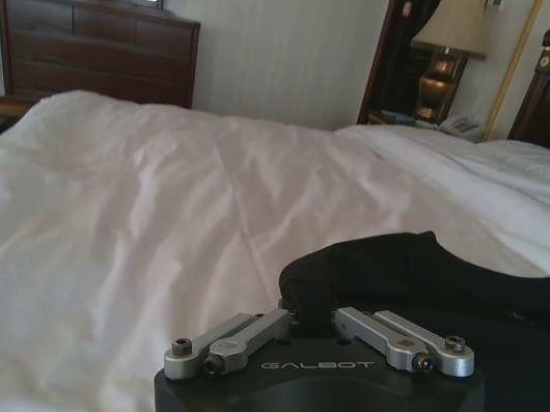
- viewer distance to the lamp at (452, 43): 2.2 m
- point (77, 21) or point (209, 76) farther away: Point (209, 76)
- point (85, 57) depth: 2.6 m
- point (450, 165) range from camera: 1.2 m
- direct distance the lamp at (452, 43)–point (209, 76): 1.8 m
